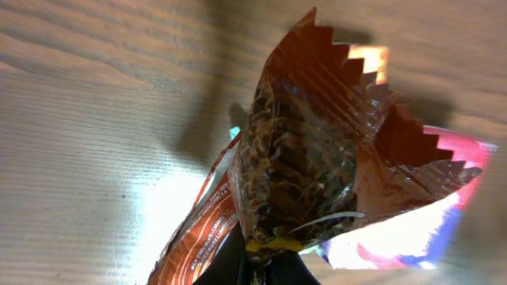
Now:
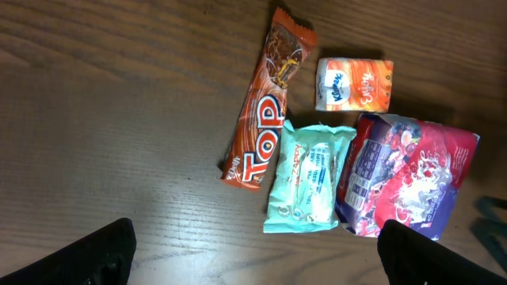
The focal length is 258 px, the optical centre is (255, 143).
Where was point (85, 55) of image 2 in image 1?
out of view
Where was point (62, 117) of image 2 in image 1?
out of view
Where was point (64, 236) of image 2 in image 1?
out of view
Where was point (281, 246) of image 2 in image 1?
hidden
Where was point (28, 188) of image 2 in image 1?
out of view
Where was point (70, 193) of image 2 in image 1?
out of view
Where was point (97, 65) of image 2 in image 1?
out of view
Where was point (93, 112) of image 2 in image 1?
out of view
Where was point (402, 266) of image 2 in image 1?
on the gripper
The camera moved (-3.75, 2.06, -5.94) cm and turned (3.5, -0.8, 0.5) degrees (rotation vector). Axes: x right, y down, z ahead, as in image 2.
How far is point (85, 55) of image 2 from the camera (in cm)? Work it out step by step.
Match in image 1: out of view, so can't triangulate
Depth by eye ≈ 22.5 cm
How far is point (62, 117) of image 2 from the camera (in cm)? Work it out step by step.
Match in image 1: out of view, so can't triangulate
Depth by eye ≈ 23.4 cm
